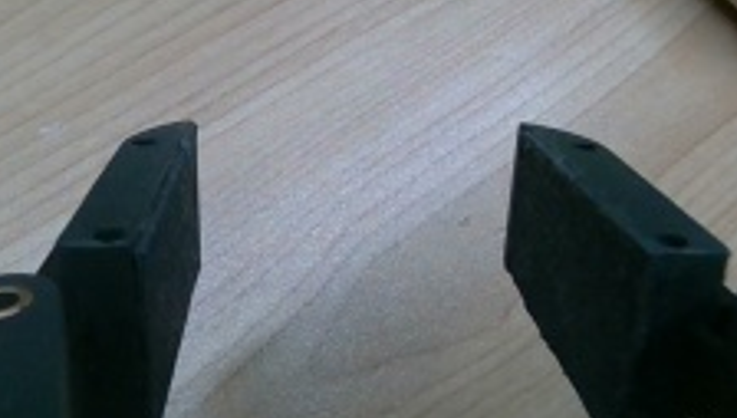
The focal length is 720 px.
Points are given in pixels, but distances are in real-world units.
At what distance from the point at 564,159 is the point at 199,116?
3.30 inches

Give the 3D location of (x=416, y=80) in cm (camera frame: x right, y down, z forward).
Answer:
(1.0, -2.8, 15.8)

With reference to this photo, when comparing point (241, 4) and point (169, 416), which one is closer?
point (169, 416)

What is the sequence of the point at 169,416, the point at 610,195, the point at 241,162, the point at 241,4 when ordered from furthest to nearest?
the point at 241,4 → the point at 241,162 → the point at 169,416 → the point at 610,195

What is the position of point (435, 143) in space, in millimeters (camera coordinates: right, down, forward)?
(14, -14, 150)

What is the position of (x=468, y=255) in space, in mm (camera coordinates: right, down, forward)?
(18, 8, 138)

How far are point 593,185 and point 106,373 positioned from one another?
5.8cm

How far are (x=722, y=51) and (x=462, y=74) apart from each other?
60mm

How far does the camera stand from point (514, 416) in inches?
4.88

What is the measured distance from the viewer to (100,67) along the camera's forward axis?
0.503 feet

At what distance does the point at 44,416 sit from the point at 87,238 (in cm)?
2.3

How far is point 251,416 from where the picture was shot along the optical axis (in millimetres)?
120

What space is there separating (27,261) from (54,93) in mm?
41

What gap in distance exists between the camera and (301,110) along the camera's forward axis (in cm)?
15.1

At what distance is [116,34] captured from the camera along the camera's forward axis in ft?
0.52

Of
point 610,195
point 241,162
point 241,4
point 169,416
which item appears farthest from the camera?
point 241,4

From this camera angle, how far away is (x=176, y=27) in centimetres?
16.1

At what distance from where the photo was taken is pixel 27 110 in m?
0.15

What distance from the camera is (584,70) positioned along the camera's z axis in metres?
0.16

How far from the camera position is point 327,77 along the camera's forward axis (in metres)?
0.16

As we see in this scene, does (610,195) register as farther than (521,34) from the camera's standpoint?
No
